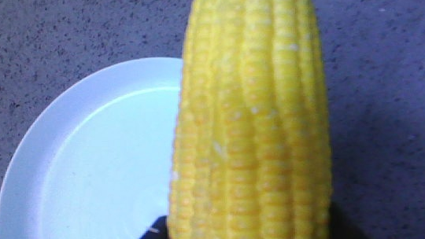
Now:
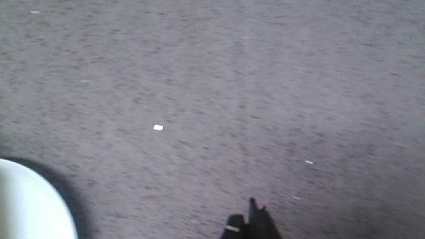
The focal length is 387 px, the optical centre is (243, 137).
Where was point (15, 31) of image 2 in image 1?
out of view
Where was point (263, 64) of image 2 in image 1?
out of view
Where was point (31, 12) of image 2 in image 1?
out of view
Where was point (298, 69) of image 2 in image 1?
out of view
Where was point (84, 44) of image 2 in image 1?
out of view
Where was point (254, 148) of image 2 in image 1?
out of view
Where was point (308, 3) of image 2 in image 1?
out of view
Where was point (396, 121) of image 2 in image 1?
out of view
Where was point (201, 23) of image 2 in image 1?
out of view
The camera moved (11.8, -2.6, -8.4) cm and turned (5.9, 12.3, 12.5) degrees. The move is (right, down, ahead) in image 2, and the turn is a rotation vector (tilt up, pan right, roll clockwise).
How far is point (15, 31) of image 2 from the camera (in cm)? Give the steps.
Match in image 1: out of view, so can't triangulate
Depth ≈ 37.4 cm
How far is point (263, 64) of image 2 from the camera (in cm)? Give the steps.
Match in image 1: out of view, so can't triangulate
Depth ≈ 35.8 cm
